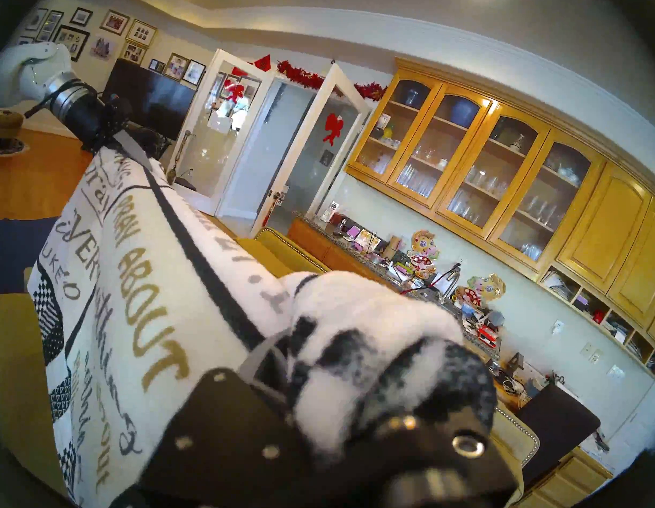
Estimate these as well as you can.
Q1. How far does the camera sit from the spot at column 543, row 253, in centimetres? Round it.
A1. 156

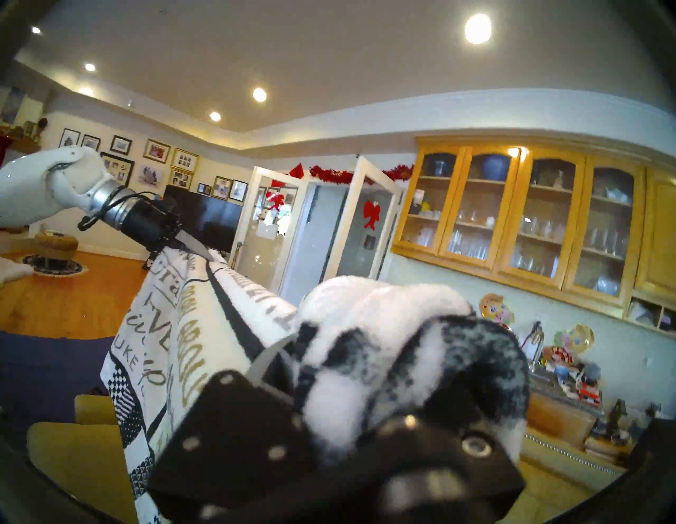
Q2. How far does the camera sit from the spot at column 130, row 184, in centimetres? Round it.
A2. 396

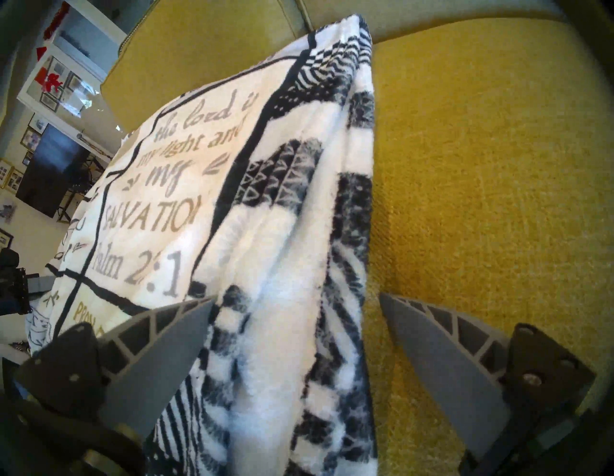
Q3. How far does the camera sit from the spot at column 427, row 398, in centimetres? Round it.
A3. 8

